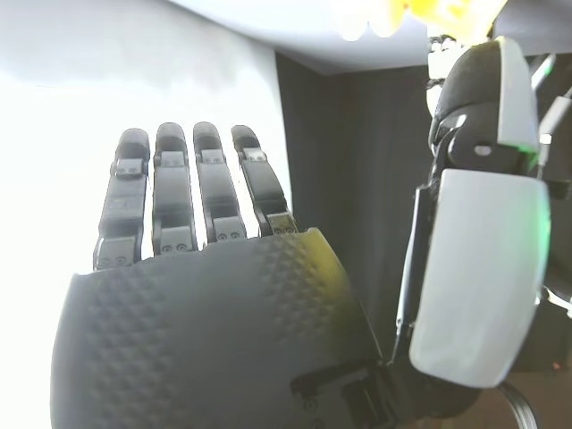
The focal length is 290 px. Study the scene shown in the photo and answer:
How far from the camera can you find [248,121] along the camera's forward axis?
579 mm

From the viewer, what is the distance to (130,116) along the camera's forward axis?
1.323ft

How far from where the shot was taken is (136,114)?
0.409 m
